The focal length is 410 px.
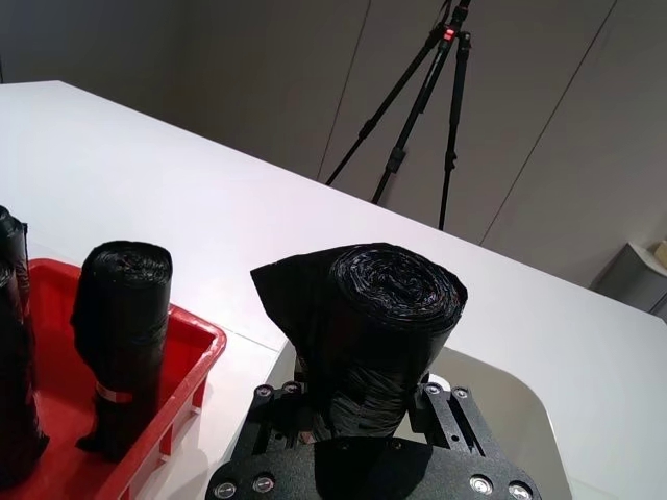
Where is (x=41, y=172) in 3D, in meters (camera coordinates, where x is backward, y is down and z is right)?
(-0.632, -0.126, -0.458)

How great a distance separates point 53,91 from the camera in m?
0.94

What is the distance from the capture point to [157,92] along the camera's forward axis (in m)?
2.13

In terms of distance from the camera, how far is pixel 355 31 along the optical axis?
2.19 metres

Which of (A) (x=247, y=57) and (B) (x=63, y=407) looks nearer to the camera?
(B) (x=63, y=407)

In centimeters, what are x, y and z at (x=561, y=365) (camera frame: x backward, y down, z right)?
(-64.0, 17.7, 35.6)

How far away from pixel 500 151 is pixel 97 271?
265.4 centimetres

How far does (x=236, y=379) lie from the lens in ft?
1.33

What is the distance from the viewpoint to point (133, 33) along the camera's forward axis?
1851 millimetres

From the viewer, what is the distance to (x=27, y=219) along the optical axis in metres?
0.53

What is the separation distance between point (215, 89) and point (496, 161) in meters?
1.81

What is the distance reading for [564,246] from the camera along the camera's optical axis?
8.566ft

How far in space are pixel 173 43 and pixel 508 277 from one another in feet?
6.86

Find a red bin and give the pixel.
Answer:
[199,345]

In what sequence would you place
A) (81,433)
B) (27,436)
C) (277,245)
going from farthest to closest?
(277,245) > (81,433) > (27,436)

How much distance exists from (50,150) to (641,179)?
276.2 centimetres

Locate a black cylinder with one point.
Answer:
(365, 324)

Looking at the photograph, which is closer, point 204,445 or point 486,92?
point 204,445

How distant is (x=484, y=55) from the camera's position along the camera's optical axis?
7.676ft
